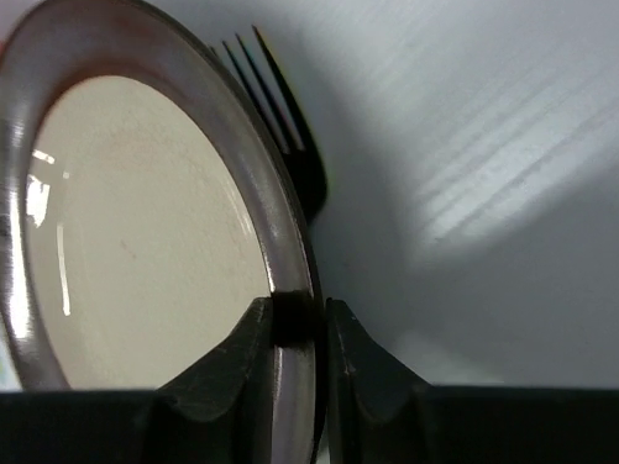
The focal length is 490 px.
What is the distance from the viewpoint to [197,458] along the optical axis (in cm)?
4.9

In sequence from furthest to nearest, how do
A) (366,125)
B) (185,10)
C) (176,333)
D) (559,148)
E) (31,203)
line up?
(31,203), (176,333), (185,10), (366,125), (559,148)

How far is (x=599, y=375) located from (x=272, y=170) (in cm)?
9.9

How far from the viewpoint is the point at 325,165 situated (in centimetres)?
15.6

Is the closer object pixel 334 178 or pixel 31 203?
pixel 334 178

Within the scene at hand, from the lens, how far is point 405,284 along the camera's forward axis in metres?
0.147

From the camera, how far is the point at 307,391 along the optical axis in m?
0.139

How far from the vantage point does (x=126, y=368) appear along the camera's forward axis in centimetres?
23.1

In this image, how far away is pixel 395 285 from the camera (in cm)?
14.8

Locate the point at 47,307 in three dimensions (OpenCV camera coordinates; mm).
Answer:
(-141, 41, 257)

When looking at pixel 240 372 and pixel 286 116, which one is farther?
pixel 286 116

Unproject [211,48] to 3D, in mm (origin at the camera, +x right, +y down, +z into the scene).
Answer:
(-35, -66, 175)

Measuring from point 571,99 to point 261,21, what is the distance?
9.8 cm

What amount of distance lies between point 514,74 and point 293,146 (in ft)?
0.230

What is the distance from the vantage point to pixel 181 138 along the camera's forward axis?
0.172 m

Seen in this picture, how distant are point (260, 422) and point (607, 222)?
0.090 metres

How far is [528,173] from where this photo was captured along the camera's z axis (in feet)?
0.398

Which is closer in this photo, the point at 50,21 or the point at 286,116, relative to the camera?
the point at 286,116

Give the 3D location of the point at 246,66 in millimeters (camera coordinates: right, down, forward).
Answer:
(-22, -57, 167)

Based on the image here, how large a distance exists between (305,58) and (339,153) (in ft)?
0.104

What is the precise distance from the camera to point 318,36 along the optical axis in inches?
5.89

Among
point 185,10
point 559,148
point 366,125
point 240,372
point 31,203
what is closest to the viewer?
point 240,372

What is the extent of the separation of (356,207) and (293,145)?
0.030 metres
